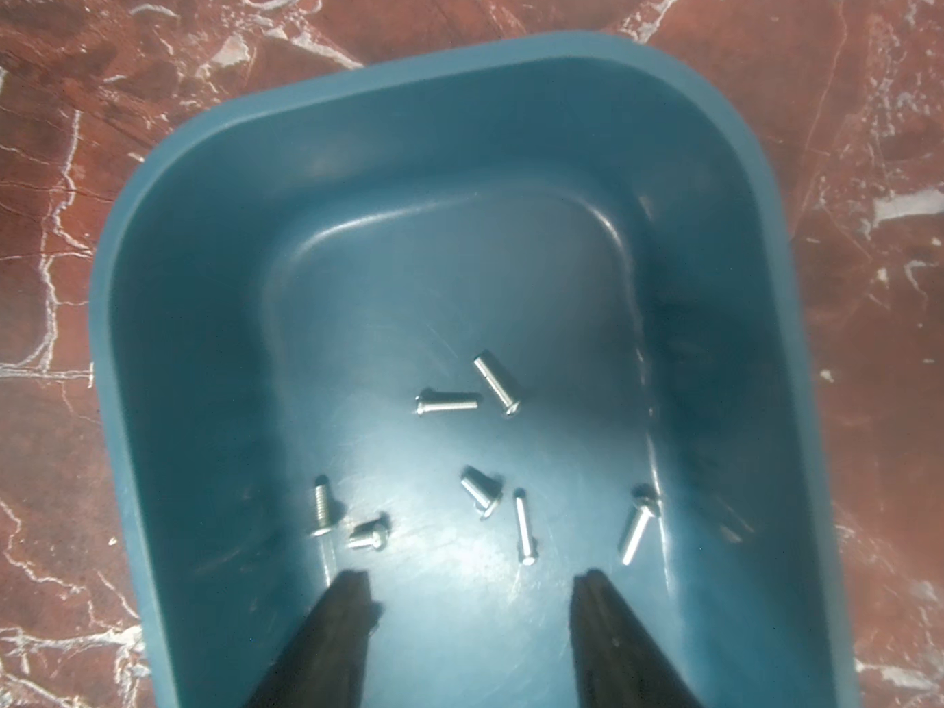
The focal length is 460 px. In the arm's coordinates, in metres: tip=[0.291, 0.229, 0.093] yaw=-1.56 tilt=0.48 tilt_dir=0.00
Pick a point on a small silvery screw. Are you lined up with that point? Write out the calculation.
Small silvery screw: pixel (500, 383)
Where the gripper would land: (471, 480)
Error right in the image ≈ 0.010 m
Error up in the image ≈ 0.034 m
Image right, in the arm's axes = (cos(yaw), sin(yaw)) = (cos(-1.56), sin(-1.56)) = (0.011, -1.000)
Image up, in the arm's axes = (-sin(yaw), cos(yaw)) = (1.000, 0.011)
Move = error right * image right + error up * image up = 0.010 * (0.011, -1.000) + 0.034 * (1.000, 0.011) = (0.034, -0.010) m
New position = tip + move = (0.291, 0.229) + (0.034, -0.010) = (0.325, 0.219) m
Length of the move = sqrt(0.034^2 + (-0.010)^2) = 0.035 m
Lined up (within 0.02 m)? 0.035 >= 0.02, so no
